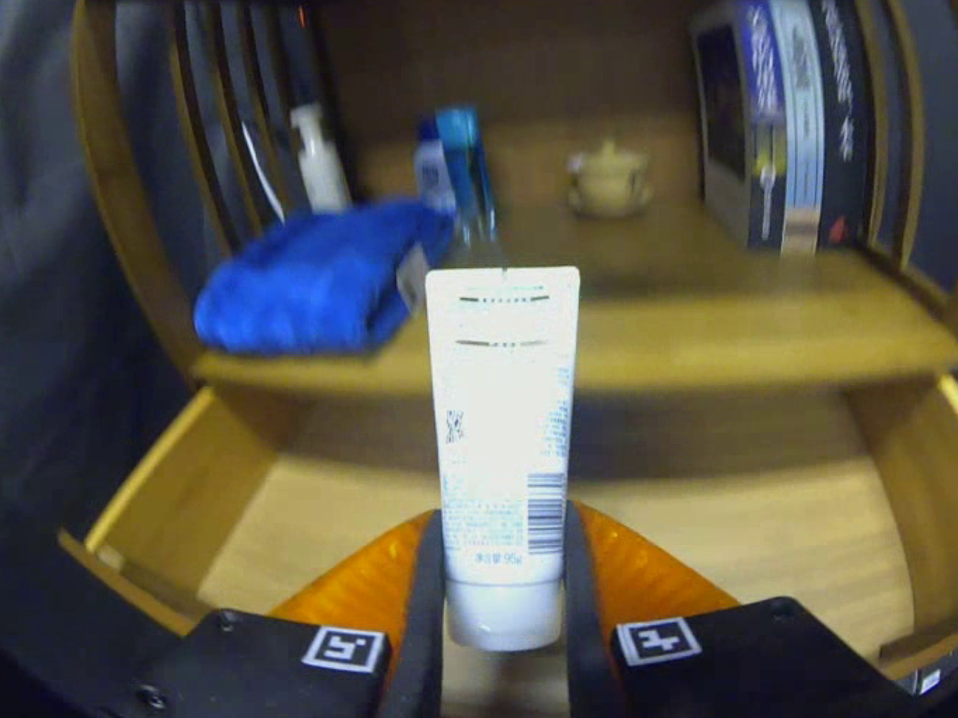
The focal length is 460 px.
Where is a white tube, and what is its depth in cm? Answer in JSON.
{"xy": [503, 422], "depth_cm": 11.4}
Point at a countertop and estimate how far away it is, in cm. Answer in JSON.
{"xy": [715, 336], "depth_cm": 28.2}
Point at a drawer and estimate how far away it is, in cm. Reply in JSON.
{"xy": [183, 492], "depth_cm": 26.7}
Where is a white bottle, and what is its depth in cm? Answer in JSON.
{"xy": [319, 158], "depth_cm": 42.4}
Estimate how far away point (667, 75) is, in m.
0.428
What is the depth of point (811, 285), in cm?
30.7
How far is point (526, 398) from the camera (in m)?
0.113
